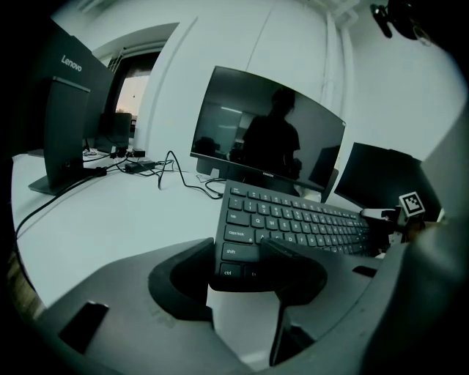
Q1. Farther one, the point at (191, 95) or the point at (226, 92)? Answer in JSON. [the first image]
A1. {"result": "point at (191, 95)"}

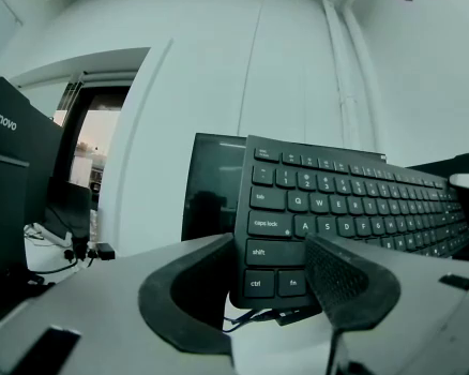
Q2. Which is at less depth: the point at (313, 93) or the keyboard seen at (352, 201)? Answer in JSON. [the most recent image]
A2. {"result": "keyboard seen at (352, 201)"}

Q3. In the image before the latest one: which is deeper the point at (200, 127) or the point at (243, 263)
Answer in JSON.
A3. {"result": "point at (200, 127)"}

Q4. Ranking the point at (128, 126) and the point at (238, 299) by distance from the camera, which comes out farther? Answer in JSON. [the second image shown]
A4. {"result": "point at (128, 126)"}

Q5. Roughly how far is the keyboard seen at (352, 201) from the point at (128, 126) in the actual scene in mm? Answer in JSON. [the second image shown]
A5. {"result_mm": 846}

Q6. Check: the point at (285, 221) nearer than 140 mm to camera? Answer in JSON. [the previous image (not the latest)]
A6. {"result": true}

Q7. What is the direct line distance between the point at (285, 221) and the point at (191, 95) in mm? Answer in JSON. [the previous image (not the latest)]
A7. {"result_mm": 720}

